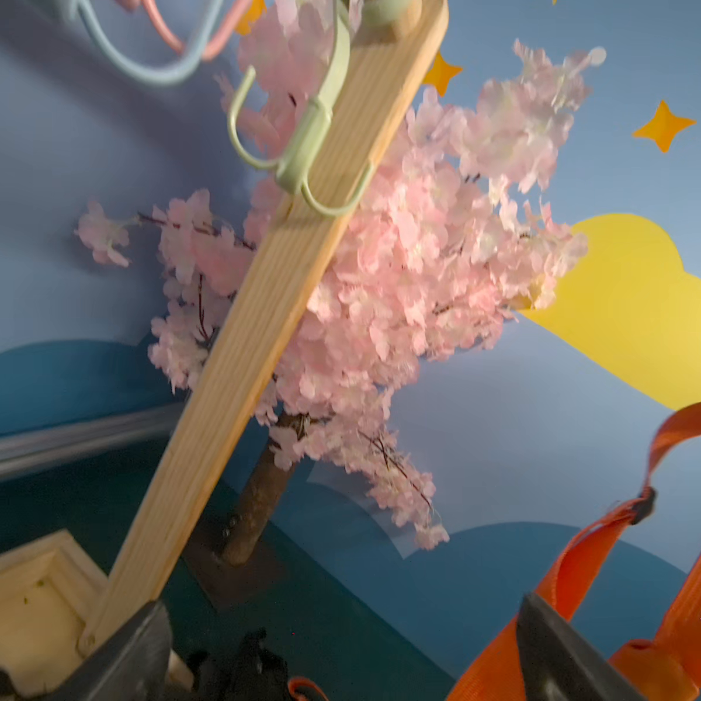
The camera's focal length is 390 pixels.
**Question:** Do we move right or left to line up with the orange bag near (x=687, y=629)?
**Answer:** Right

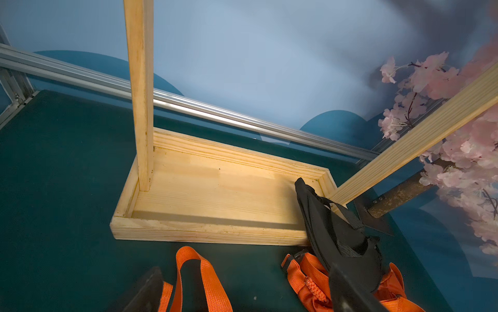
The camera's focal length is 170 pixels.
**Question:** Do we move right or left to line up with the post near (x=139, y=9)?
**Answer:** Left

